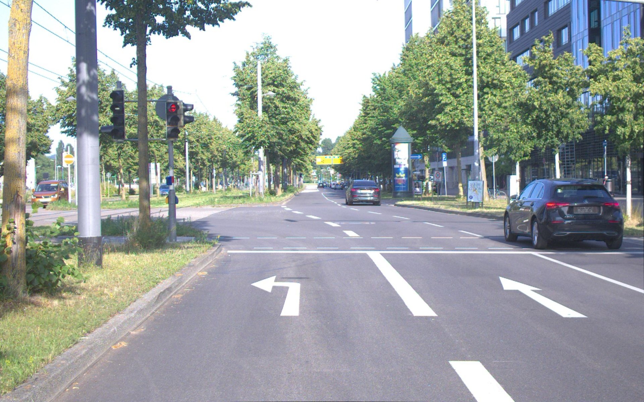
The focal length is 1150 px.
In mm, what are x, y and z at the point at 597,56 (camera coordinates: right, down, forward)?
(7820, -3946, 32420)

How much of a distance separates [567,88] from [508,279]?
24441 mm

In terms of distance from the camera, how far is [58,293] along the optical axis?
1239 centimetres

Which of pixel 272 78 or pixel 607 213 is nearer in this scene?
pixel 607 213

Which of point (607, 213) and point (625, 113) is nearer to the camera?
point (607, 213)

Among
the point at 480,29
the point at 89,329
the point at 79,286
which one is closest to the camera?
the point at 89,329

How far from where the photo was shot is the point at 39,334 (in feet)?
32.4

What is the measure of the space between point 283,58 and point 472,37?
2191cm

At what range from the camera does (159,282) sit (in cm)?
1410

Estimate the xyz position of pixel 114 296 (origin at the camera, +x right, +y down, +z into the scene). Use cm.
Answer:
(-227, 110, 1274)

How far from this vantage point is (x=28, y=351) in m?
8.54

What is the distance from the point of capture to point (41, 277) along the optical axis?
1218 cm

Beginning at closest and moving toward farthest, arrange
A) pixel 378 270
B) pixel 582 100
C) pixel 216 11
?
pixel 378 270 < pixel 216 11 < pixel 582 100

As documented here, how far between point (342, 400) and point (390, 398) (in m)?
0.34

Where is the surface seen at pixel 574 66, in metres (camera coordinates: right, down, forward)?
(8.89, -4.53, 40.12)

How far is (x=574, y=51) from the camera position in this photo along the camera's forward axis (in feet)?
132

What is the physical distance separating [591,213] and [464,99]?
34533mm

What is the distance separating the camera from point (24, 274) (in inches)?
468

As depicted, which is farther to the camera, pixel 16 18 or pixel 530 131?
pixel 530 131

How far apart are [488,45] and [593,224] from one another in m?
34.5

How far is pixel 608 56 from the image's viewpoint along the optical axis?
31.9 meters

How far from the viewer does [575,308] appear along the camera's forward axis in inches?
517

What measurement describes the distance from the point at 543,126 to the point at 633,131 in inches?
401
